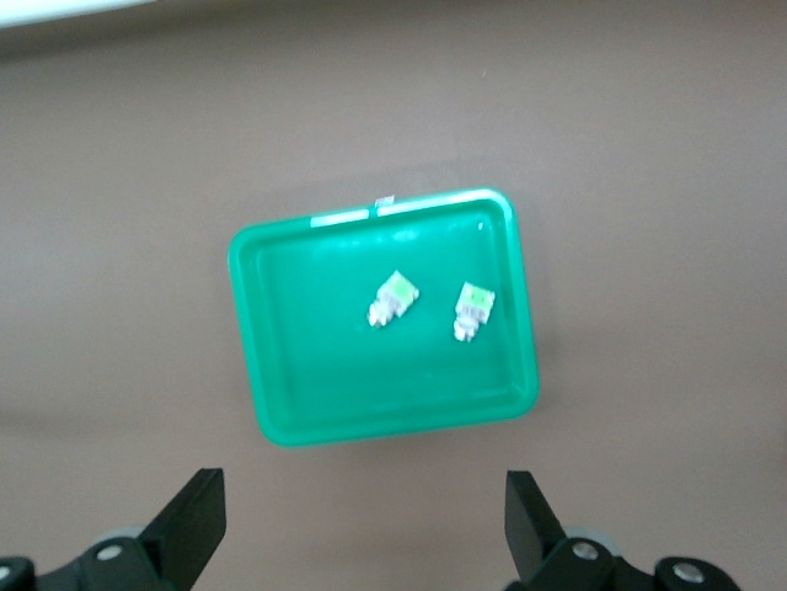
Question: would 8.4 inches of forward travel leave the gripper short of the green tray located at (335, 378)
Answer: yes

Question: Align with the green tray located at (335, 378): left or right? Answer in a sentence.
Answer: Aligning the TCP with the green tray located at (335, 378) requires a shift to the left.

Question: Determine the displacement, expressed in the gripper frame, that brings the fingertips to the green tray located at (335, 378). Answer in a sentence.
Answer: You'd move 2.6 inches to the left, 2.8 inches down and 16.5 inches forward.

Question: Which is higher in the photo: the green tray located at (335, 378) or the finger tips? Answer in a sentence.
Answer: The green tray located at (335, 378) is higher in the photo.

